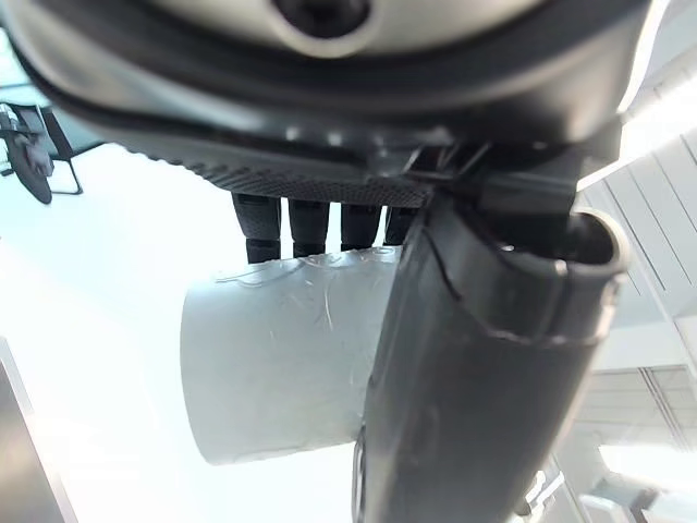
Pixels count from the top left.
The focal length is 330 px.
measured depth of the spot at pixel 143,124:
49 mm
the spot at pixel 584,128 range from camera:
49 mm
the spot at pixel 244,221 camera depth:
119 mm
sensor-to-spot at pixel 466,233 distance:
48 mm
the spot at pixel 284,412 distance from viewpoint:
90 mm
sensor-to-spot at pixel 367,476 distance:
80 mm
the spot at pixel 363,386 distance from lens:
88 mm
